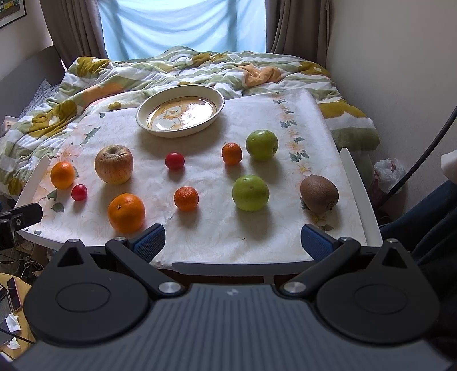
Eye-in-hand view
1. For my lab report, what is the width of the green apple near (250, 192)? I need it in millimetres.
49 millimetres
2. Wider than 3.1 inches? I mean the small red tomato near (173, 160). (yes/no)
No
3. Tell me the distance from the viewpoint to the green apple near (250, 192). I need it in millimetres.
271 millimetres
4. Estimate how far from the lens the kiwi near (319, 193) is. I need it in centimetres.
27.4 centimetres
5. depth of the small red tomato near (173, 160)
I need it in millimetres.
340 millimetres
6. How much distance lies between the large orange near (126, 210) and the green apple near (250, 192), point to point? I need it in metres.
0.166 metres
